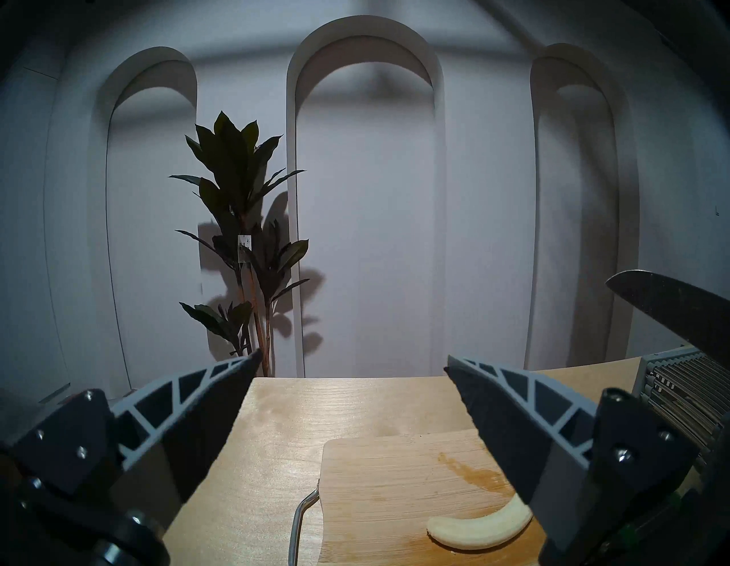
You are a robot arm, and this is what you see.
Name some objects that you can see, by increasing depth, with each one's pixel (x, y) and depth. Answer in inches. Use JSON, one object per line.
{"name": "peeled banana", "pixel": [496, 528], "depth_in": 7.1}
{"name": "wooden cutting board", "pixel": [379, 496], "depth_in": 9.8}
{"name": "green potted plant", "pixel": [261, 264], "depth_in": 51.9}

